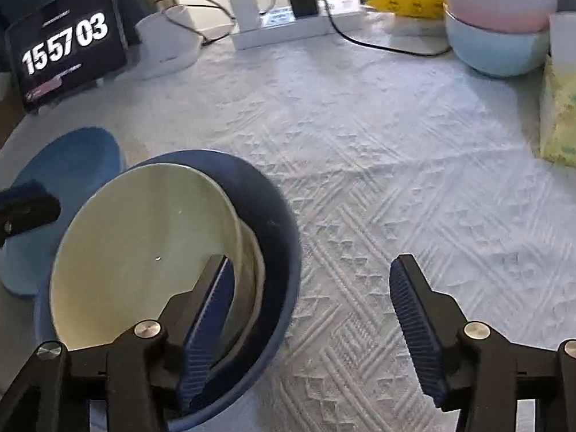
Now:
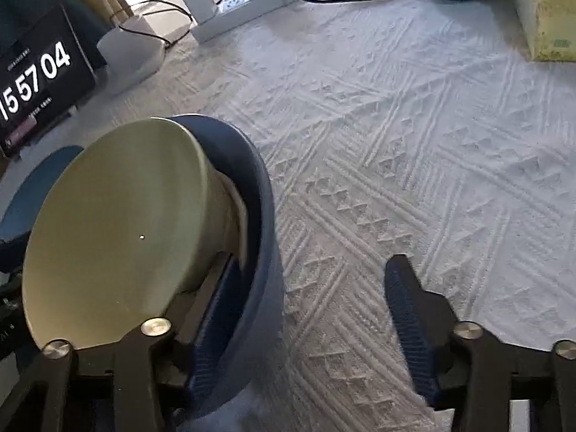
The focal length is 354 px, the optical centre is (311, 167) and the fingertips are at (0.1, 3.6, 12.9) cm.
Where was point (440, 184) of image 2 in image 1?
[432, 256]
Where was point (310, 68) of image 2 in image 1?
[341, 112]
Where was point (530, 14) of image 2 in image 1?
[550, 119]
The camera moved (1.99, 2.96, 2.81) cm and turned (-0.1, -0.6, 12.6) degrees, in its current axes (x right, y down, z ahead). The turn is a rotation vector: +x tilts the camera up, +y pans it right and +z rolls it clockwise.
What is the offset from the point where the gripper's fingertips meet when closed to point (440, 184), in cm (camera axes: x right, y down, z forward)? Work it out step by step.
In image 1: (432, 256)
Lens distortion: too large to triangulate
Estimated depth: about 18.9 cm
Right of the camera: about 7.2 cm
Down from the camera: about 0.9 cm
Offset = (right, down, depth) - fingertips = (7.2, 0.9, 18.9) - (0.1, 3.6, 12.9) = (7.1, -2.7, 6.0) cm
Would closing now pinch that exact spot? no
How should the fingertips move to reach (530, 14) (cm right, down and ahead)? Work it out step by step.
In image 1: (550, 119)
Lens distortion: too large to triangulate
Estimated depth: about 19.9 cm
Right of the camera: about 15.6 cm
Down from the camera: about -10.9 cm
Offset = (right, down, depth) - fingertips = (15.6, -10.9, 19.9) - (0.1, 3.6, 12.9) = (15.5, -14.5, 7.0) cm
Would closing now pinch that exact spot? no
